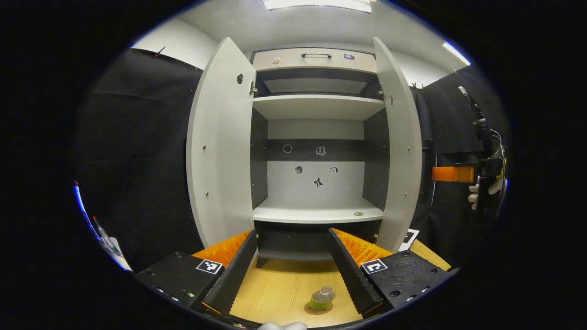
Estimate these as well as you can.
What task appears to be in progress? The gripper appears to be approaching a small greenish object in front of an open cabinet, possibly in order to pick it up.
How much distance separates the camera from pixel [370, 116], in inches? 21.9 inches.
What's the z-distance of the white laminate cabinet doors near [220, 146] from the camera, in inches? 11.3 inches.
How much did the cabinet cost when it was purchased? The purchase price of the cabinet cannot be determined from the photo.
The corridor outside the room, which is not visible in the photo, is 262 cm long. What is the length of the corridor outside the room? The corridor outside the room is 262 cm long.
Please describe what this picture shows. A fisheye view shows a gripper with two orange and black jaws in front of an open, mostly empty cabinet with white doors, with a small greenish object on the wooden surface below.
